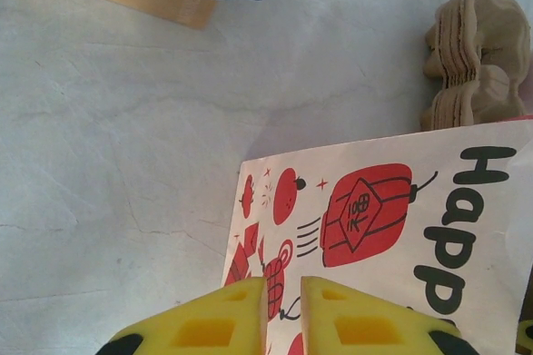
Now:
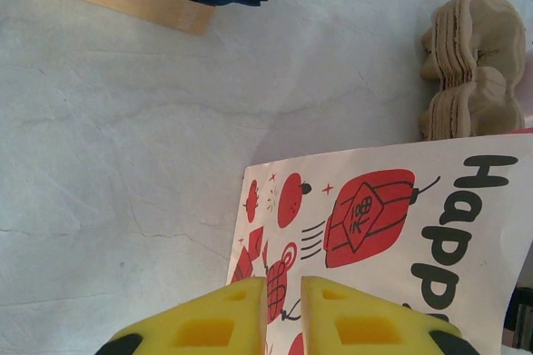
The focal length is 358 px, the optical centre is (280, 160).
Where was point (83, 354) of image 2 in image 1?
[78, 351]
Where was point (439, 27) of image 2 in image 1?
[443, 24]
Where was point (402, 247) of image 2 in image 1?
[404, 248]
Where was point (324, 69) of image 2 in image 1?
[326, 65]
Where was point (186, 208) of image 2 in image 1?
[185, 204]
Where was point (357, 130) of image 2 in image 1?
[358, 127]
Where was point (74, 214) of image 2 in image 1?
[71, 210]
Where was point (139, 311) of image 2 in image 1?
[136, 308]
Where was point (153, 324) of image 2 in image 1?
on the gripper
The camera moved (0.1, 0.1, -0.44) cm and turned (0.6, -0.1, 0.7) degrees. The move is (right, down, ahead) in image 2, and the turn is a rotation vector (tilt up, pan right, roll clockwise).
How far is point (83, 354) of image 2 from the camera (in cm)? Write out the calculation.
In image 1: (78, 351)
Lens distortion: small
Corrected for the turn = (78, 351) rotated by (-0.6, 0.1, -0.7) degrees = (80, 358)
Parallax in y = 358 − 354 = 4 px, too small to triangulate
Depth ≈ 27.2 cm
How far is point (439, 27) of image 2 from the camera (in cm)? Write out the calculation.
In image 1: (443, 24)
Lens distortion: small
Corrected for the turn = (443, 24) rotated by (-0.6, 0.1, -0.7) degrees = (441, 26)
Parallax in x = 441 − 439 = 2 px, too small to triangulate
Depth ≈ 39.9 cm
